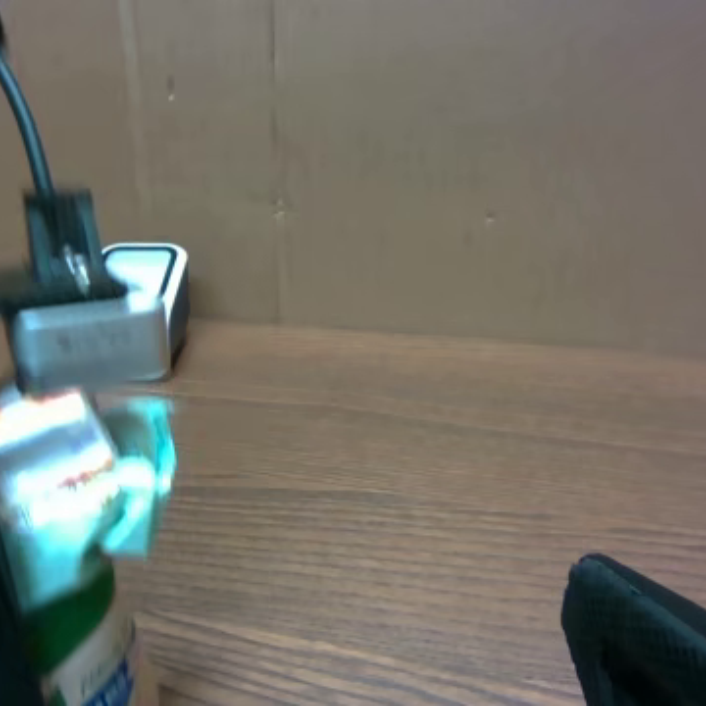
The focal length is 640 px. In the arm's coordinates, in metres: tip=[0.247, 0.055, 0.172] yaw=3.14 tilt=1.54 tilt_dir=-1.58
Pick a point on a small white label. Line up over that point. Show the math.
Small white label: pixel (100, 677)
Where the gripper would land: below the image
Gap right in the image ≈ -0.054 m
Gap up in the image ≈ 0.065 m
Image right, in the arm's axes = (cos(yaw), sin(yaw)) = (cos(3.14), sin(3.14)) = (-1.000, 0.002)
Image up, in the arm's axes = (-sin(yaw), cos(yaw)) = (-0.002, -1.000)
Move = gap right · image right + gap up · image up = -0.054 · (-1.000, 0.002) + 0.065 · (-0.002, -1.000) = (0.054, -0.065) m
Target = tip + move = (0.247, 0.055) + (0.054, -0.065) = (0.301, -0.010) m
Distance to move = √(0.054² + (-0.065)²) = 0.085 m
Lined up before moving (within 0.02 m)? 0.085 ≥ 0.02, so no
